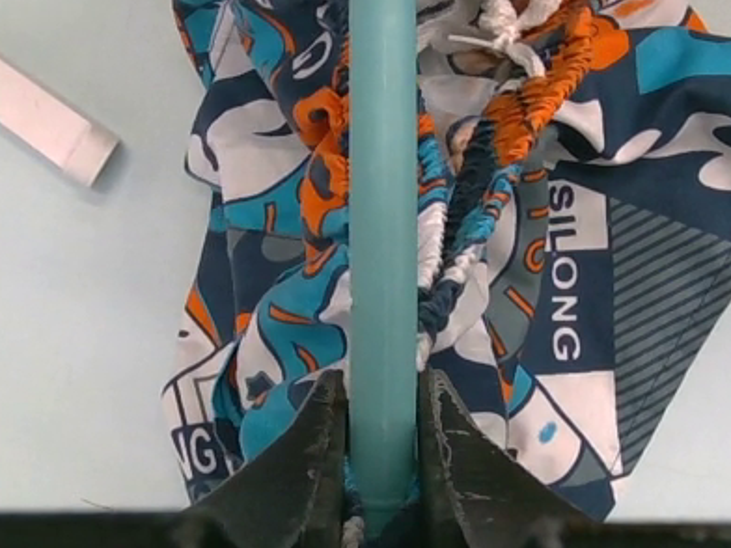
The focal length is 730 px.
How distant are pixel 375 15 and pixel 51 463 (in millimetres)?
351

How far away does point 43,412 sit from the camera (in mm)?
401

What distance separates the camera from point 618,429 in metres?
0.315

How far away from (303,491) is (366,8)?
0.273 feet

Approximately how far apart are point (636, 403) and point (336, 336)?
17.6cm

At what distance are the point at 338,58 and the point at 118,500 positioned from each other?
10.94 inches

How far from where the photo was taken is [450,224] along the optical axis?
17.7 centimetres

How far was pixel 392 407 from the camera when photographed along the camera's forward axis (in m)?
0.125

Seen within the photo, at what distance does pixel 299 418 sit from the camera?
0.116 meters

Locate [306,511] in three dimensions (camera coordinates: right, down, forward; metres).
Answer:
(-0.006, 0.026, 0.079)

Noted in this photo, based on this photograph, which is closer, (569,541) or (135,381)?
(569,541)

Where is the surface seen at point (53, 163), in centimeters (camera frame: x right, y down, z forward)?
(-16.7, -5.9, 39.8)

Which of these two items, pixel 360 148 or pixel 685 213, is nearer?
pixel 360 148

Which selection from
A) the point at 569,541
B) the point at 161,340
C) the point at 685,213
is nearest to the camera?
the point at 569,541

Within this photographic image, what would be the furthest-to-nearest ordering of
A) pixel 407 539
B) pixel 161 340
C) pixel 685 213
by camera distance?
pixel 161 340
pixel 685 213
pixel 407 539

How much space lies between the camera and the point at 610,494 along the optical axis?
1.023 feet

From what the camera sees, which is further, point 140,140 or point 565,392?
point 140,140

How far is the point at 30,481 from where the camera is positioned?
39.8 cm

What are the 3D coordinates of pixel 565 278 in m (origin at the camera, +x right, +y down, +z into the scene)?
(0.091, 0.002, 0.327)

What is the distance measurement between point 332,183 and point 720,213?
18.4 centimetres

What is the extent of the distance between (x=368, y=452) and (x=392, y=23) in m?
0.074

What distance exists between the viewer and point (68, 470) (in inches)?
15.42

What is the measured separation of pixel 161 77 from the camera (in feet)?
1.335
